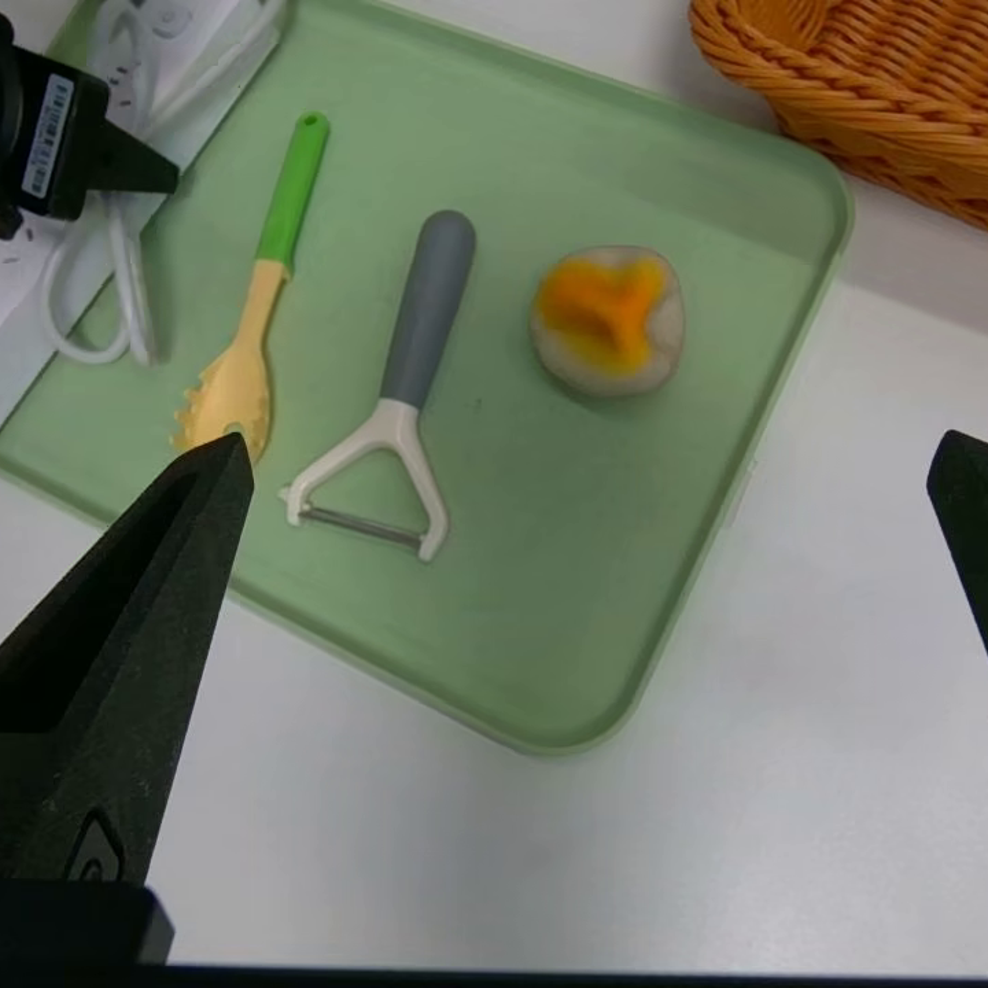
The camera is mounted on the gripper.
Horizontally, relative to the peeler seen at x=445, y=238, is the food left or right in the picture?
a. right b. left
a
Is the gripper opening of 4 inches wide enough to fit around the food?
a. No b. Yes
b
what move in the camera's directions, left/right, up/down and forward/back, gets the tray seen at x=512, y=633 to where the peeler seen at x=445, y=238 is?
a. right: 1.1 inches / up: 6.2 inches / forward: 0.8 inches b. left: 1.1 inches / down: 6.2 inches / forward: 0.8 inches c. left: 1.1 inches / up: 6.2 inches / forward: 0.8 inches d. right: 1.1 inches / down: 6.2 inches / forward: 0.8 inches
c
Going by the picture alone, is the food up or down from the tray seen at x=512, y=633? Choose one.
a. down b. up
b
